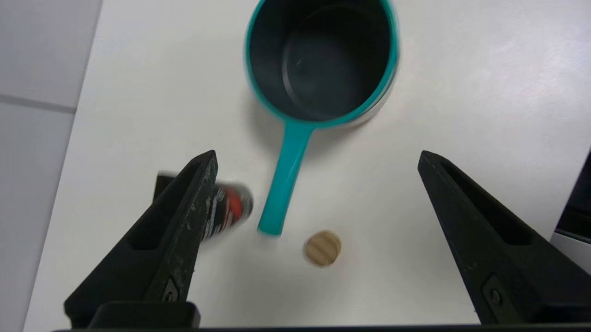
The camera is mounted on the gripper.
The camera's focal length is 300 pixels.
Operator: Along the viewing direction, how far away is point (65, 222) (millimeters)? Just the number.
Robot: 447
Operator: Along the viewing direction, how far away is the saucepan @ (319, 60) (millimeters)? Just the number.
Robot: 280
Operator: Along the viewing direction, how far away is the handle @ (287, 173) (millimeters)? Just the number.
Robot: 227
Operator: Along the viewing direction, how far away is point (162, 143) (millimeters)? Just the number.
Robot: 386
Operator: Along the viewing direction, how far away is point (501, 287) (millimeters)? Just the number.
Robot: 75
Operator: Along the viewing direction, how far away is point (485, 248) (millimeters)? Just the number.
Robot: 81
